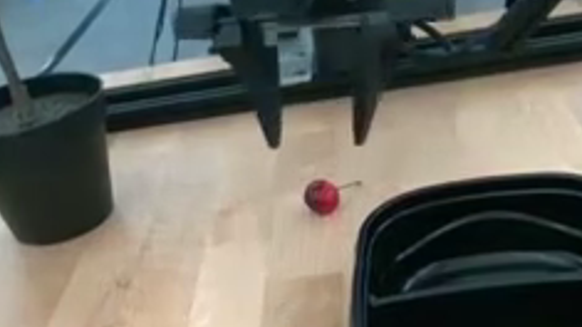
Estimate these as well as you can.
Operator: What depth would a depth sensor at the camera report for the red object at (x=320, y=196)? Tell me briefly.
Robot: In camera coordinates, the red object at (x=320, y=196) has a depth of 56.7 cm.
